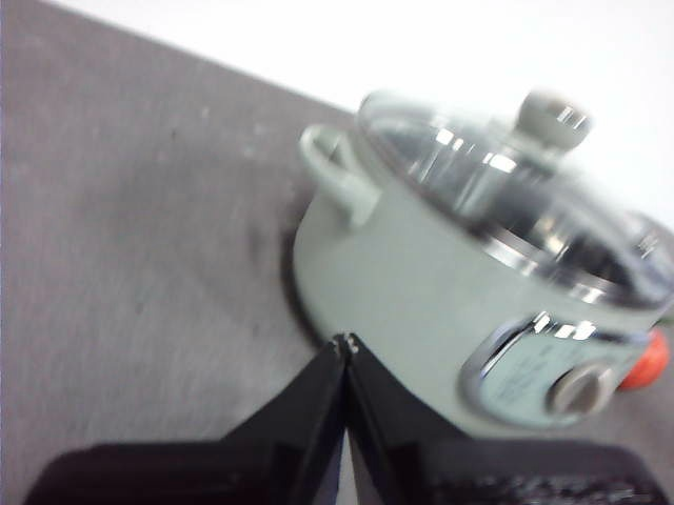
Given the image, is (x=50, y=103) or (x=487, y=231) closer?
(x=487, y=231)

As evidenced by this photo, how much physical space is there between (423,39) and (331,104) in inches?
7.18

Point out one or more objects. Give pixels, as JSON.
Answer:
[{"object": "lid", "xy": [506, 179]}]

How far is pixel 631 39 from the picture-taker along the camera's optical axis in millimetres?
841

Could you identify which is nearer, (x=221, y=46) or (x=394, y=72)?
(x=221, y=46)

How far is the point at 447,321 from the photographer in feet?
0.839

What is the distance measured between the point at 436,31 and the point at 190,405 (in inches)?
28.30

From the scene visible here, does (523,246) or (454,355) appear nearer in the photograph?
(523,246)

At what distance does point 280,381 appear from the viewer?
29.4 centimetres

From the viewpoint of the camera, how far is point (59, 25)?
1.961 feet

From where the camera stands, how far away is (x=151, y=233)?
13.97 inches

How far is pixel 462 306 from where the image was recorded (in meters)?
0.250

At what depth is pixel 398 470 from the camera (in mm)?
67

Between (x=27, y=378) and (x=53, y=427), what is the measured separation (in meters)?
0.031

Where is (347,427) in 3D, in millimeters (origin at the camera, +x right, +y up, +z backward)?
(1, -44, -120)

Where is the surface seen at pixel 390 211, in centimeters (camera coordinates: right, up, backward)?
(2.5, 2.3, -26.1)

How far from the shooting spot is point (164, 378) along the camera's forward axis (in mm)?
263

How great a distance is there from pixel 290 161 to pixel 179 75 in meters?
0.210
